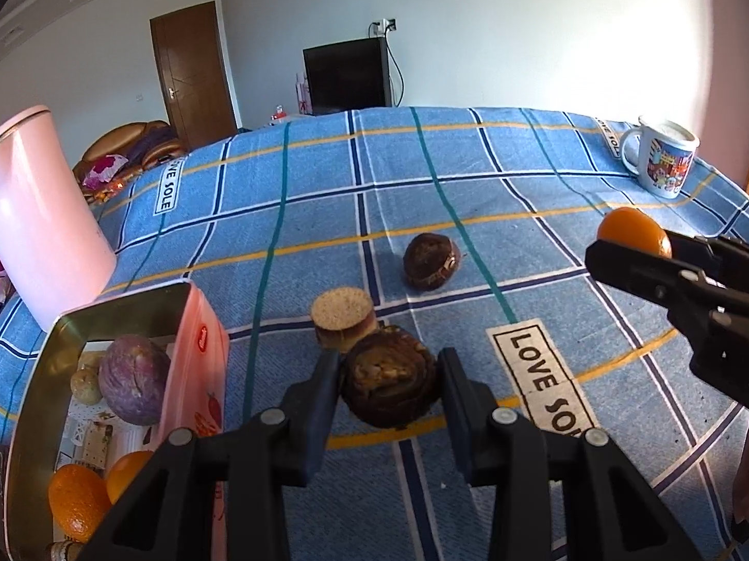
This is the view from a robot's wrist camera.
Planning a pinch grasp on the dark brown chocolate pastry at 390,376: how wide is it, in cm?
3.5 centimetres
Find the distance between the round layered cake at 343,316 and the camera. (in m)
0.154 metres
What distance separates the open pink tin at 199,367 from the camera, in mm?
131 millimetres
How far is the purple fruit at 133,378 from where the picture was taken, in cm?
10.8 centimetres
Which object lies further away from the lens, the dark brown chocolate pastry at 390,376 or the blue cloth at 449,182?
the blue cloth
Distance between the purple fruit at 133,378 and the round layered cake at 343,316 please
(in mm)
113 millimetres
